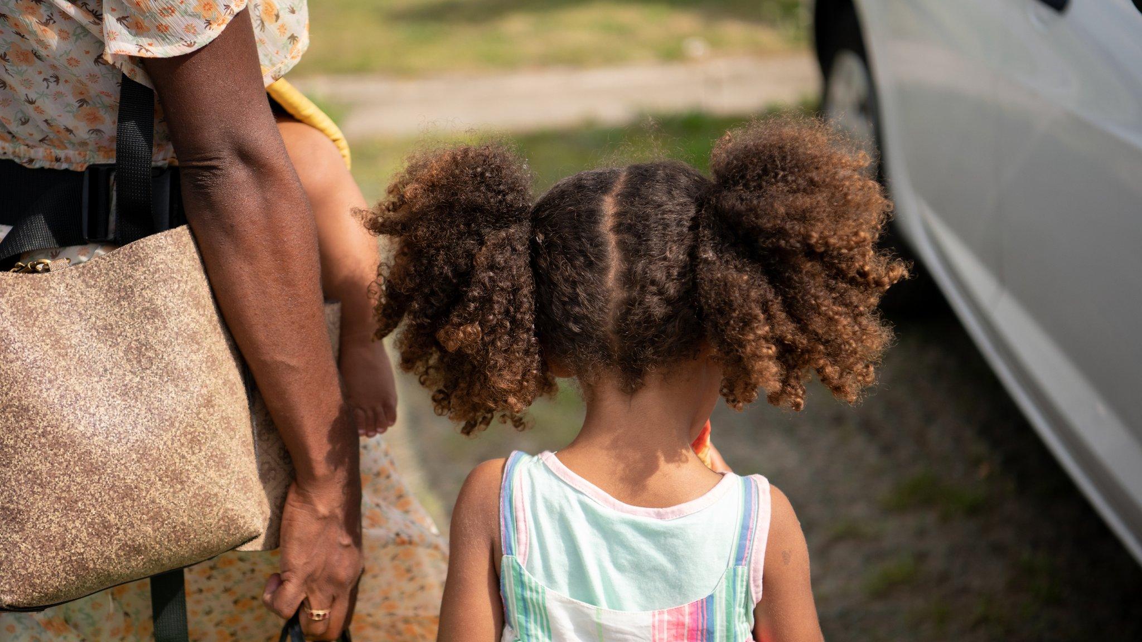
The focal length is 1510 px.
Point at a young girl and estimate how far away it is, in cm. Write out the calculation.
Position in the image: (639, 371)
Edges: (566, 636), (726, 134)
Apparent size = √((726 - 566)² + (636 - 134)²) = 527 px
Real size ≈ 41.0 cm
Distance = focal length · real size / apparent size = 1510 · 41.0 / 527 = 117.5 cm
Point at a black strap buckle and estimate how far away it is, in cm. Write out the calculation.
Position in the image: (107, 203)
Edges: (82, 205), (179, 197)
Apparent size = √((179 - 82)² + (205 - 197)²) = 97 px
Real size ≈ 7.6 cm
Distance = focal length · real size / apparent size = 1510 · 7.6 / 97 = 118.3 cm
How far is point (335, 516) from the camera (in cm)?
126.0
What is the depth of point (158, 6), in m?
1.07
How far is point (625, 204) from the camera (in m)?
1.18
